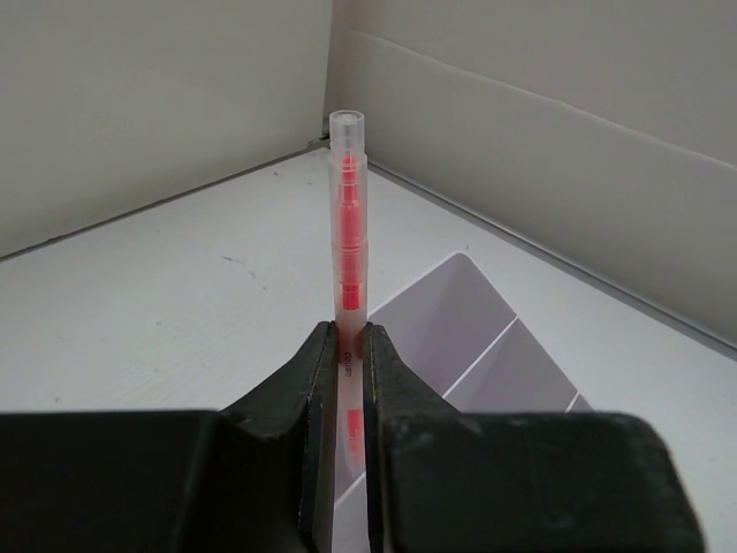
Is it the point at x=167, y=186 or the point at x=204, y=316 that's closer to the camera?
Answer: the point at x=204, y=316
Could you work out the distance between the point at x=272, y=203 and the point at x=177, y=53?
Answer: 172 millimetres
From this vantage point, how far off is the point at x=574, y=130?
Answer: 503 millimetres
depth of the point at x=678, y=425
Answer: 367 millimetres
